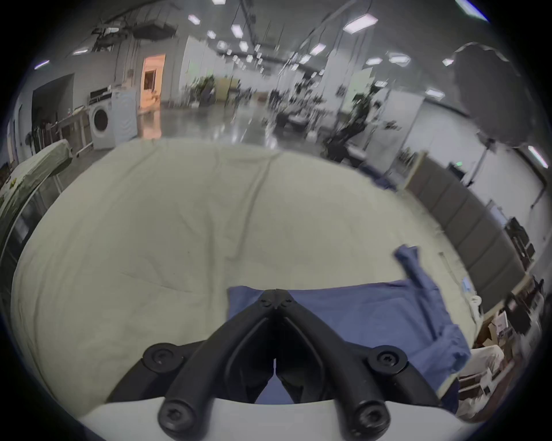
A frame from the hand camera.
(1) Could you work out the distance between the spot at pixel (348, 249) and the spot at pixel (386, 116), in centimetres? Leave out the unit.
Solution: 347
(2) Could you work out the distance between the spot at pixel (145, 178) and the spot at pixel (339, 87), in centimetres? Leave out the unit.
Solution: 644
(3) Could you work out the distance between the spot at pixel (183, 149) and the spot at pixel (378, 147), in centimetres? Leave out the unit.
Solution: 337
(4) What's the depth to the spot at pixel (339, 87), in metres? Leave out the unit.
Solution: 4.15
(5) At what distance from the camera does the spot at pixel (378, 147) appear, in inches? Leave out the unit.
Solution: 103
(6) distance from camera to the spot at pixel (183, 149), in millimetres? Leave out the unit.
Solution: 582
